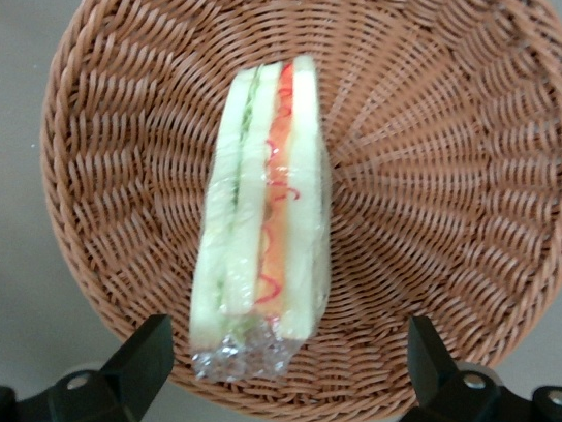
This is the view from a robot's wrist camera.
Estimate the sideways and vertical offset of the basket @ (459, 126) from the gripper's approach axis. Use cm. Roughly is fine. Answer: right by 9 cm / up by 8 cm
